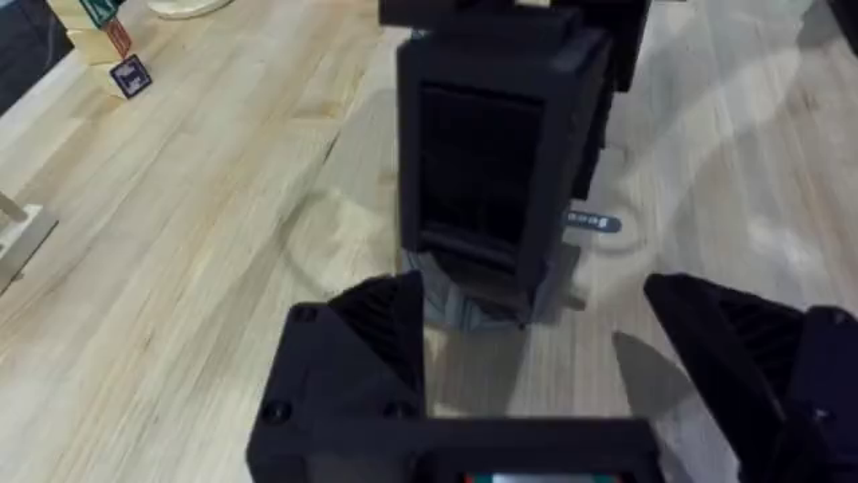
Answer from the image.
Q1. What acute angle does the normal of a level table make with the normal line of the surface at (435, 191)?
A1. 72 deg

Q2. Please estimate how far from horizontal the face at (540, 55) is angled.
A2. 13 deg

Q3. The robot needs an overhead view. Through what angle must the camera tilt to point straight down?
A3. 37 deg

